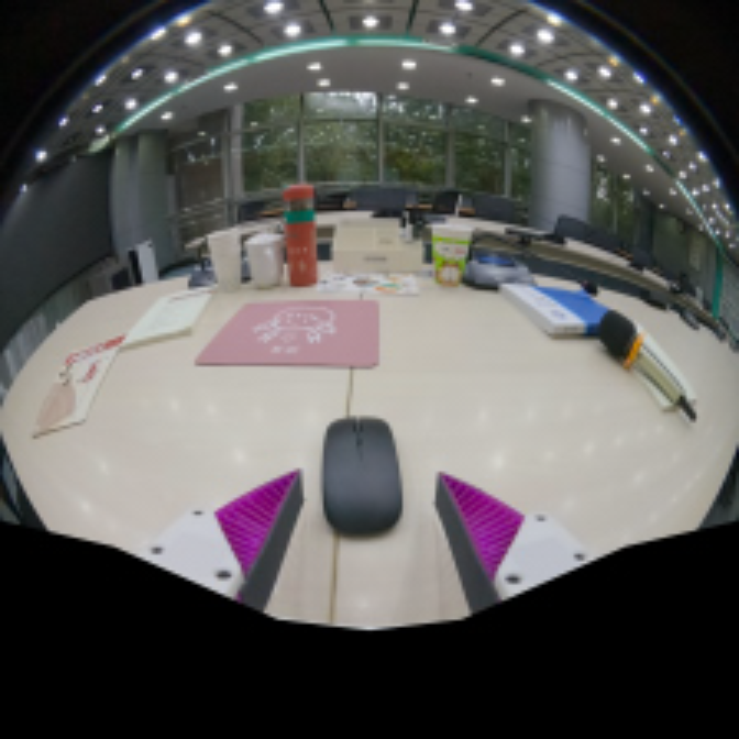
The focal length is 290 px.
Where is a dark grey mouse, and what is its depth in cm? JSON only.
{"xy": [364, 493], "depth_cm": 18.5}
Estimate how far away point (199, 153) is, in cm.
335.1
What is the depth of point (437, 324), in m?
0.447
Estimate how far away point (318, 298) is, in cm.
53.4
